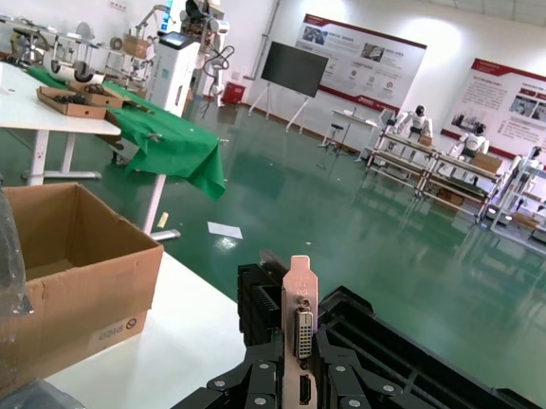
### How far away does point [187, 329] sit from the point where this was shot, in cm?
65

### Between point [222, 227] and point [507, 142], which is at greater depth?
point [507, 142]

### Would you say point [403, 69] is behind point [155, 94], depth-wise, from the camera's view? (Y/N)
Y.

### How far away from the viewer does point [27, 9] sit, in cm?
551

